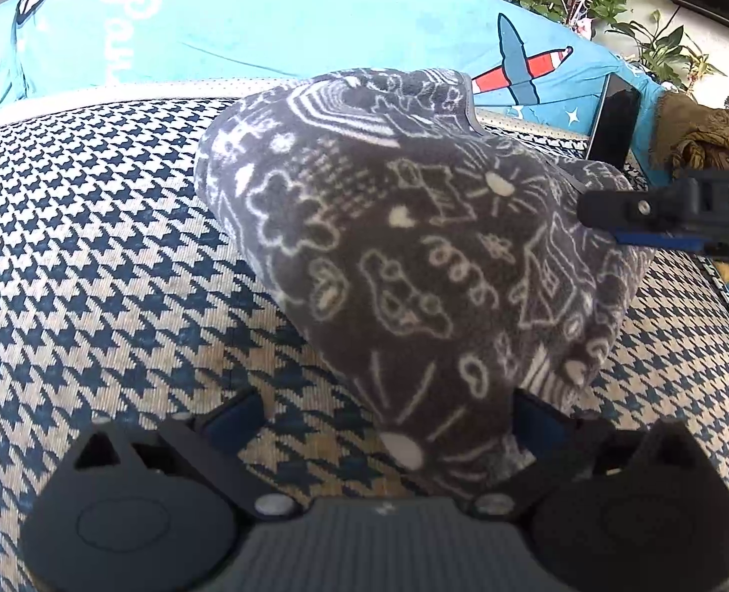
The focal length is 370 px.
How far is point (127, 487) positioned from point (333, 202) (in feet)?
0.354

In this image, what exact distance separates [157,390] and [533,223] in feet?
0.602

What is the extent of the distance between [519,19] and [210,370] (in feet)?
1.672

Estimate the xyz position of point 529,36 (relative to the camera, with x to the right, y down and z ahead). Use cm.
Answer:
(20.8, -34.1, 36.2)

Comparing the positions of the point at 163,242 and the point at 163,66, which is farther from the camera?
the point at 163,66

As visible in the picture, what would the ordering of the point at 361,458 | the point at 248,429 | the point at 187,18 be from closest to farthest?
the point at 248,429
the point at 361,458
the point at 187,18

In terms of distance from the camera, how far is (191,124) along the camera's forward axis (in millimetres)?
274

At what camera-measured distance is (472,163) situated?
16.1 cm

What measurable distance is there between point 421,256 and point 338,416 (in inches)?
3.04

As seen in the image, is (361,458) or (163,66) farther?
(163,66)

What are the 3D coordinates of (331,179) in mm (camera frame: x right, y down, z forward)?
(-12, -43, 132)

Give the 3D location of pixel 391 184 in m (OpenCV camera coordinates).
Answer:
(0.010, -0.042, 0.137)

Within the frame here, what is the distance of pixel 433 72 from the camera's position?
211 mm

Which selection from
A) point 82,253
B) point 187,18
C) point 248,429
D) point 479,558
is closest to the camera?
point 479,558

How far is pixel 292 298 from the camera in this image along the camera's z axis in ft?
0.417

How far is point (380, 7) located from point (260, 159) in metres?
0.329

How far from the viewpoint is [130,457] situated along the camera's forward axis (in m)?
0.065

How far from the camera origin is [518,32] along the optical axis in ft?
1.175

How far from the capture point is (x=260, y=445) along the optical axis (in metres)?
0.140

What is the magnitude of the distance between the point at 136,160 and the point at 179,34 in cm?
19.0

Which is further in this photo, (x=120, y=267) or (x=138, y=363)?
(x=120, y=267)

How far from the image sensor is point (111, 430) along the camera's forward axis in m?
0.072

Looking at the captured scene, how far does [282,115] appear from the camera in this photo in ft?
0.481
